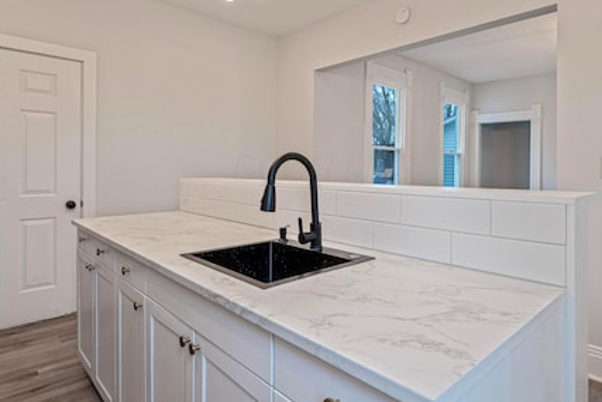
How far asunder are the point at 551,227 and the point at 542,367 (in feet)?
1.19

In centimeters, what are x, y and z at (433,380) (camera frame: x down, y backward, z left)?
(28, -63, -22)

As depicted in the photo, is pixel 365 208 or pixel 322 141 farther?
pixel 322 141

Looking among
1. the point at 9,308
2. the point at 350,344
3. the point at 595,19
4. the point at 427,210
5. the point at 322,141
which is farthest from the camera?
the point at 322,141

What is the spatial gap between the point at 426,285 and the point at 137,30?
3.33m

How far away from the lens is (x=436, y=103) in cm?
516

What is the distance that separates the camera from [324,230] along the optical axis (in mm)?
1720

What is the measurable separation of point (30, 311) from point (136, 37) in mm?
2309

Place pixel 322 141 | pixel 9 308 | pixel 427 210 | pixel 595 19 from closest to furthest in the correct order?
pixel 427 210
pixel 595 19
pixel 9 308
pixel 322 141

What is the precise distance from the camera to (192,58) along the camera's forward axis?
368 centimetres

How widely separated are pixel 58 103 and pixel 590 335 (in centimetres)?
394

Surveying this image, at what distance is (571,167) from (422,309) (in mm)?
1881

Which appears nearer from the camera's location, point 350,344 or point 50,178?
point 350,344

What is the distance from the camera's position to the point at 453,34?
8.92ft

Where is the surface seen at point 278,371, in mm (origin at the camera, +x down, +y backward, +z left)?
(378, -908, 46)

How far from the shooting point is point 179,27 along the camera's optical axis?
11.7 feet

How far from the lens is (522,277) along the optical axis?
1132 millimetres

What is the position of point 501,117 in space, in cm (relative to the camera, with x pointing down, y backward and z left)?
(-127, -558, -305)

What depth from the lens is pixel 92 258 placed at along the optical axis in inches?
82.2

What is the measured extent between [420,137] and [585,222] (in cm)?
403

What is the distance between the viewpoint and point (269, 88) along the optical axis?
171 inches

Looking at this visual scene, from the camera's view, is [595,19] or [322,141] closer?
[595,19]

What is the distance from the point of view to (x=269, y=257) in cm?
178
